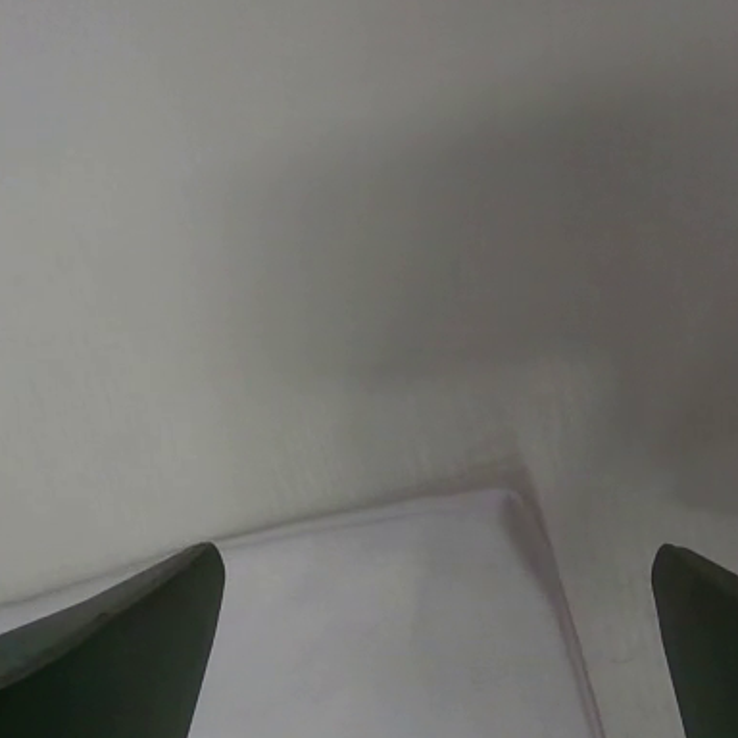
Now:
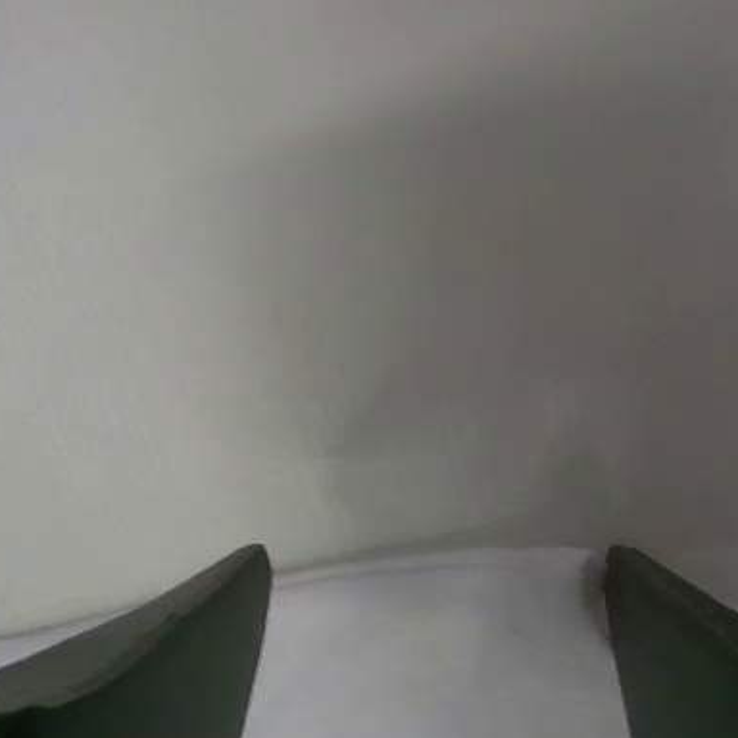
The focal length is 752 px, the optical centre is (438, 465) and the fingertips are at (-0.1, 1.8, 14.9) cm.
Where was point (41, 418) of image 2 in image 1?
[33, 404]
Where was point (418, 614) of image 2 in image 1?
[366, 563]
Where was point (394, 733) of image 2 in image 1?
[345, 680]
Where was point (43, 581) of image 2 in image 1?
[30, 554]
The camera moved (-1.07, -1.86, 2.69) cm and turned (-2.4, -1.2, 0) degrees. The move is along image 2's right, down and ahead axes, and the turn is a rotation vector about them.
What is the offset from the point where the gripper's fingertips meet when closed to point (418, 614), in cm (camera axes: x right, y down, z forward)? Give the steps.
In image 1: (366, 563)
Lens distortion: small
Corrected for the turn = (366, 563) rotated by (2.4, 1.2, 0) degrees = (382, 531)
Disparity in y = 531 − 614 = -83 px
Pixels from centre = 531 − 465 = 66 px
Depth = (focal length × move down − pixels from centre × move ahead) ÷ disparity = (752 × (-1.86) − 66 × 2.69) ÷ (-83) = (-1398.72 − 177.54) ÷ (-83) = -1576.26 ÷ (-83) = 19.0 cm
Right of the camera = (x − centre x) × depth ÷ focal length = (418 − 438) × 19.0 ÷ 752 = -0.5 cm
Down from the camera = (y − centre y) × depth ÷ focal length = (614 − 465) × 19.0 ÷ 752 = 3.8 cm
Offset = (right, down, depth) − fingertips = (-0.5, 3.8, 19.0) − (-0.1, 1.8, 14.9) = (-0.4, 2.0, 4.1) cm
Is that point where the fingertips would close? no
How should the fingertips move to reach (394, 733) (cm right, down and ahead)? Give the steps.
In image 1: (345, 680)
Lens distortion: small
Corrected for the turn = (345, 680) rotated by (2.4, 1.2, 0) degrees = (362, 646)
Disparity in y = 646 − 733 = -87 px
Pixels from centre = 646 − 465 = 181 px
Depth = (focal length × move down − pixels from centre × move ahead) ÷ disparity = (752 × (-1.86) − 181 × 2.69) ÷ (-87) = (-1398.72 − 486.89) ÷ (-87) = -1885.61 ÷ (-87) = 21.7 cm
Right of the camera = (x − centre x) × depth ÷ focal length = (394 − 438) × 21.7 ÷ 752 = -1.3 cm
Down from the camera = (y − centre y) × depth ÷ focal length = (733 − 465) × 21.7 ÷ 752 = 7.7 cm
Offset = (right, down, depth) − fingertips = (-1.3, 7.7, 21.7) − (-0.1, 1.8, 14.9) = (-1.2, 5.9, 6.8) cm
Is that point where the fingertips would close? no
